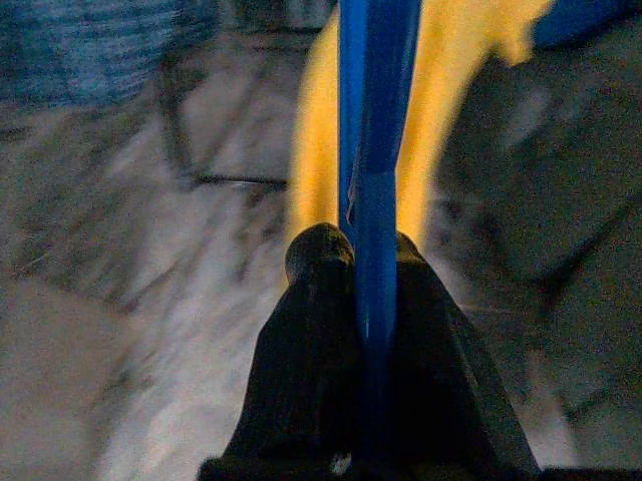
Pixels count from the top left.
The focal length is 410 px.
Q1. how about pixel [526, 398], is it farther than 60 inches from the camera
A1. no

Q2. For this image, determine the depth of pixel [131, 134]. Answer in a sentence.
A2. The camera sees pixel [131, 134] at a depth of 42.0 inches.

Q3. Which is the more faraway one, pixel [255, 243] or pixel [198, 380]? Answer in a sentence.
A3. As for pixel [255, 243] and pixel [198, 380], the farther away is pixel [255, 243].

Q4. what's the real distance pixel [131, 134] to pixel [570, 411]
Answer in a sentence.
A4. From pixel [131, 134] to pixel [570, 411] it is 44.6 inches.

